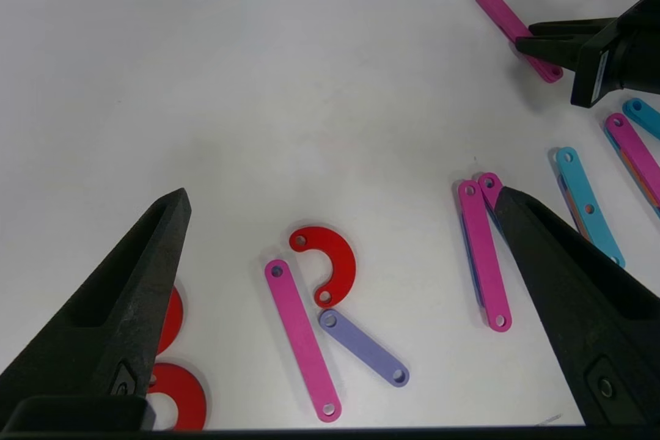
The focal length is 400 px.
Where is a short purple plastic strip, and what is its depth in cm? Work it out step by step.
Position in the image: (358, 343)
Opposite edges: (321, 313), (406, 382)
Apparent size = sqrt((406 - 321)^2 + (382 - 313)^2) = 109 px
Physical size ≈ 9.0 cm
Depth = focal length * physical size / apparent size = 400 * 9.0 / 109 = 33.0 cm
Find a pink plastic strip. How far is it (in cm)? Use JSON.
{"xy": [285, 292], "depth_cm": 31.2}
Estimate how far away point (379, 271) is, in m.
0.333
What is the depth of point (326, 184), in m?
0.340
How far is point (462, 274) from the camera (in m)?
0.340
